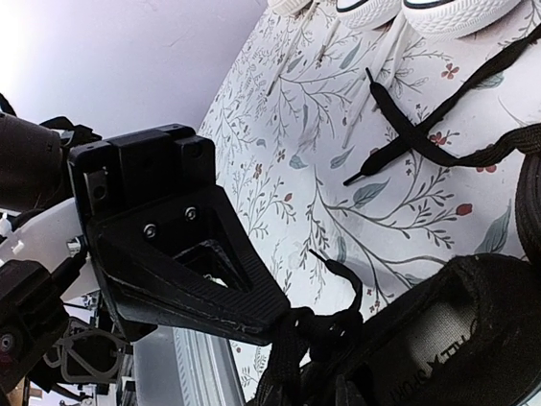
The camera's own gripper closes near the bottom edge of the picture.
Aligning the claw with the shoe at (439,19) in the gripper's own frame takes 7.1 cm right and 12.9 cm up.
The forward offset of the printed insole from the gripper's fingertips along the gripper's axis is 3.5 cm.
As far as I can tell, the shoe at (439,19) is 14.3 cm from the camera.
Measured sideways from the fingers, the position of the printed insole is 4.3 cm right.
